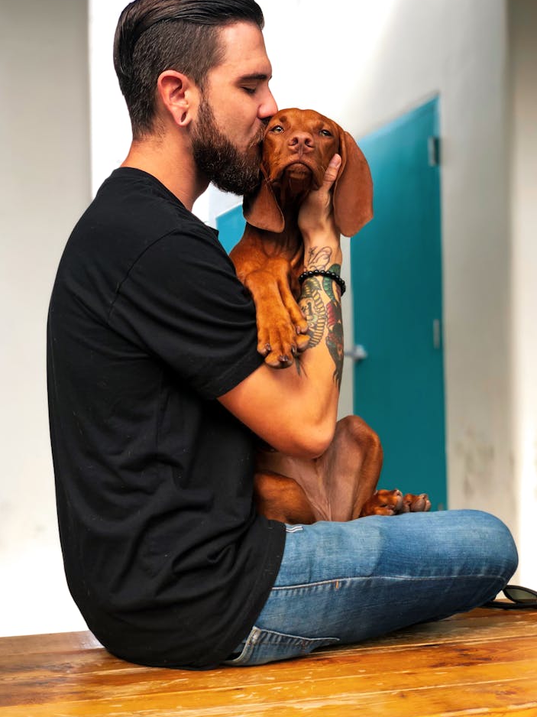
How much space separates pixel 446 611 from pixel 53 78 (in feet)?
7.64

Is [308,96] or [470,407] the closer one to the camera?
[470,407]

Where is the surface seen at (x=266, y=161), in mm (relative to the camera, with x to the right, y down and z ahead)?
(-3, -392, 1890)

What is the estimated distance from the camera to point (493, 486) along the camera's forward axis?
3.83 meters

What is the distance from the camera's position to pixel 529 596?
206cm

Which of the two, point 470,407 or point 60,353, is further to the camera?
point 470,407

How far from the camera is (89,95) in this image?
3.26 metres

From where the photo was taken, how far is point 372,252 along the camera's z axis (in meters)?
4.84

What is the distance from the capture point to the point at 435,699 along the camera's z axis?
4.54 feet

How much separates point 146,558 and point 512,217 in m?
2.58

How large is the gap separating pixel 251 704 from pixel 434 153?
3.31 m

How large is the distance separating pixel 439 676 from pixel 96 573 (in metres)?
0.57

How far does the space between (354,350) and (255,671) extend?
349cm

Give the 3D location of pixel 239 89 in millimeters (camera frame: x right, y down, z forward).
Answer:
(-53, -488, 1718)

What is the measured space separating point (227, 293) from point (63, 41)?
2.09 metres

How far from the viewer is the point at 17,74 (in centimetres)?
324

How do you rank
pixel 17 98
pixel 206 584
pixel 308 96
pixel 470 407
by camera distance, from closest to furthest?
1. pixel 206 584
2. pixel 17 98
3. pixel 470 407
4. pixel 308 96

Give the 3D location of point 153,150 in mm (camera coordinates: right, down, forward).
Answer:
(-210, -381, 1741)

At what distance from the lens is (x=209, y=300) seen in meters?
1.51

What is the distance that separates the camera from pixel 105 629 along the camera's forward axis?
5.22 feet

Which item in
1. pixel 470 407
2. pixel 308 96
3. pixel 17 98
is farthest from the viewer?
pixel 308 96

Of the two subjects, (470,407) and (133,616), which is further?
(470,407)

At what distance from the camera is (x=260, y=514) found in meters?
1.73
